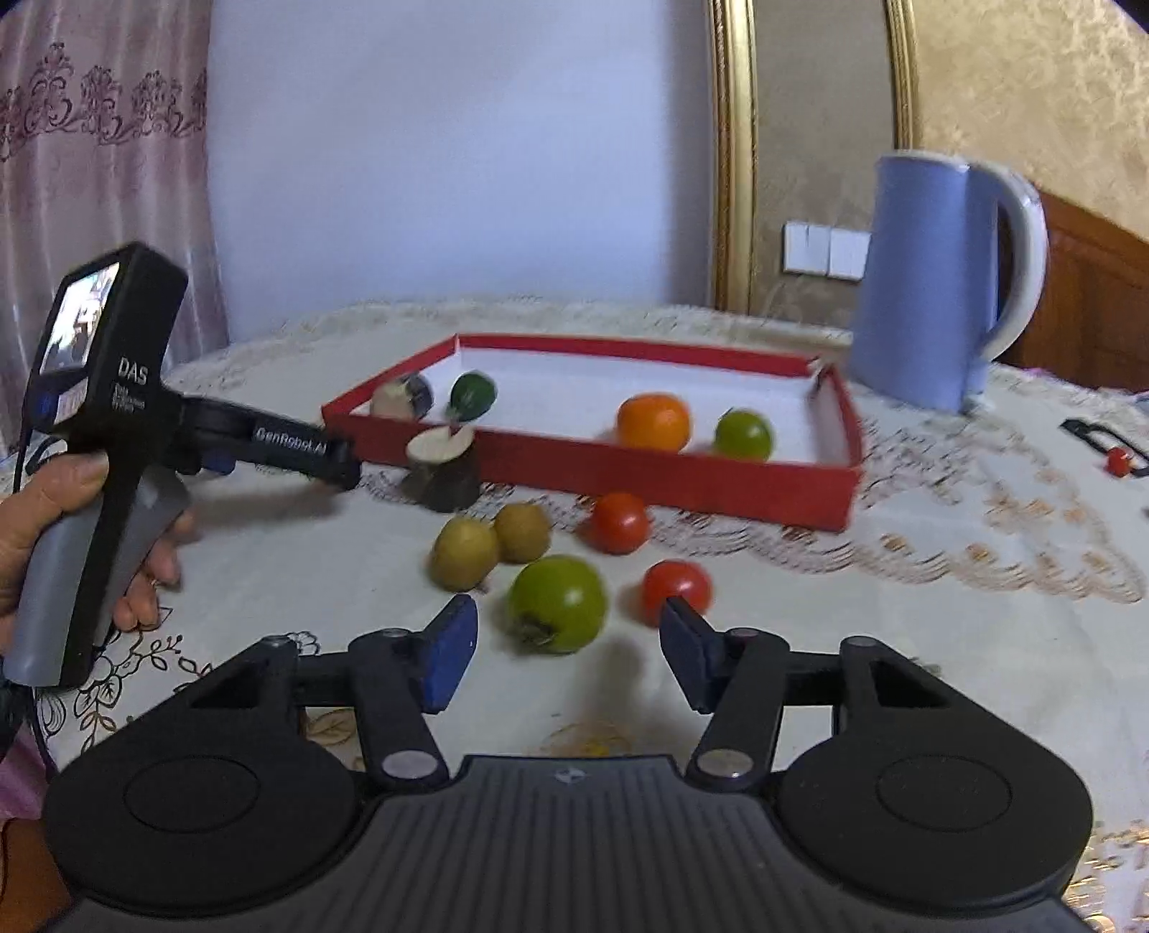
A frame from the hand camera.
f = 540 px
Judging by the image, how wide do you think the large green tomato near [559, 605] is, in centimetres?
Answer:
~3.5 cm
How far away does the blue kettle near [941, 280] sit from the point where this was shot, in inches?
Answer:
~13.8 in
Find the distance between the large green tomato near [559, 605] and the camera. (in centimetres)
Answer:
~17.0 cm
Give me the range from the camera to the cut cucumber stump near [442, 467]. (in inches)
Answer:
~9.9 in
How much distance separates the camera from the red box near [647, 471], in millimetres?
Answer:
~256 mm
